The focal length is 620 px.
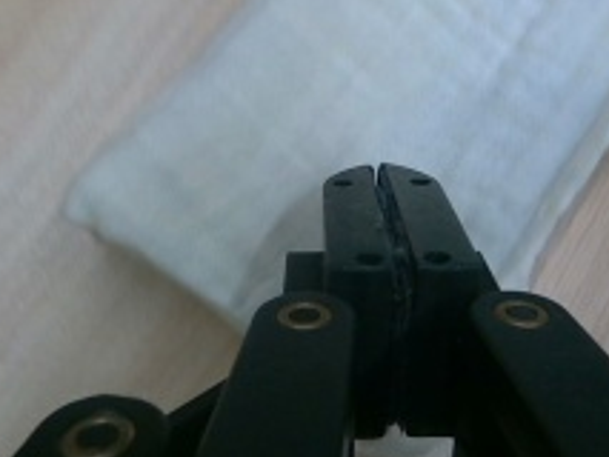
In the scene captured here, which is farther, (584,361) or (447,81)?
(447,81)

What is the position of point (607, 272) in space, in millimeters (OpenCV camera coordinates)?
(62, 9, 124)

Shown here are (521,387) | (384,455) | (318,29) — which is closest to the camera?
(521,387)

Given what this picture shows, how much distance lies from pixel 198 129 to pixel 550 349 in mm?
82

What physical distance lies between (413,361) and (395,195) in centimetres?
2.8

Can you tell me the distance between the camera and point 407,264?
0.283 ft

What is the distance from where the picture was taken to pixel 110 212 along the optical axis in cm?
11.9

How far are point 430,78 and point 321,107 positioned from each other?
2.3cm

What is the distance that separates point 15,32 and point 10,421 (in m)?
0.076

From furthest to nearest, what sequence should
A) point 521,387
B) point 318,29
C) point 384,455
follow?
1. point 318,29
2. point 384,455
3. point 521,387

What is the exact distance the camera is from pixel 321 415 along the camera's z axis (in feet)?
0.198

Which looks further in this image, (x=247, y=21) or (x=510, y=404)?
(x=247, y=21)

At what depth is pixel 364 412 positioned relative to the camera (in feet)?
0.272

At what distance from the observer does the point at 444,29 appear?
0.441 ft

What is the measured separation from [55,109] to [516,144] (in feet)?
0.299

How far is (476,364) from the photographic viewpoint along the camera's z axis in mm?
74

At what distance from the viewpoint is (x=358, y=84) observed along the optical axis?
0.424 ft

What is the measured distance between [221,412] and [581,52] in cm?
11.8

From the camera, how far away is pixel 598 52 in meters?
0.137

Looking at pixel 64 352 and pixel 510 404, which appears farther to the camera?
pixel 64 352

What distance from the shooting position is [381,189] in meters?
0.105

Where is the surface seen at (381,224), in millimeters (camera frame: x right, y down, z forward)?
(12, -1, 92)

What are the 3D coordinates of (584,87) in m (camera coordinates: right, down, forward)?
(0.062, -0.031, 0.134)
